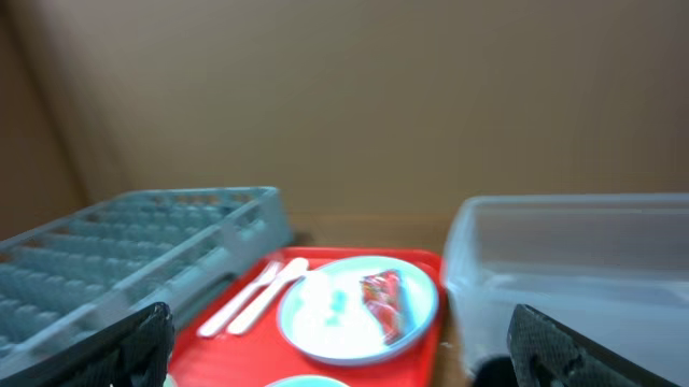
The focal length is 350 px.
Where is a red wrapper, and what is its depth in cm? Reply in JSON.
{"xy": [381, 285], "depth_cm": 44.4}
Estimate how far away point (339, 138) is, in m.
0.664
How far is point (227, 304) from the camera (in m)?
0.479
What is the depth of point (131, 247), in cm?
62.8
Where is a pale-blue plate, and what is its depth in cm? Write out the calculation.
Position in the image: (338, 337)
Endpoints: (284, 336), (434, 286)
Apparent size = sqrt((434 - 284)^2 + (336 - 286)^2) = 158 px
Physical size ≈ 18.0 cm
Distance from the camera = focal length * physical size / apparent size = 350 * 18.0 / 158 = 39.9 cm
